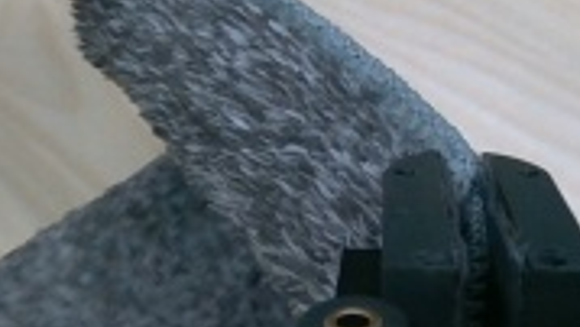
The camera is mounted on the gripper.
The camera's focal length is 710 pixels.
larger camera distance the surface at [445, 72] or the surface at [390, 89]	The surface at [445, 72]
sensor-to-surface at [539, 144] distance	23.1 cm
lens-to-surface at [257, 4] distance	14.7 cm
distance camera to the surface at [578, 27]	26.0 cm
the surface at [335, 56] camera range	12.2 cm
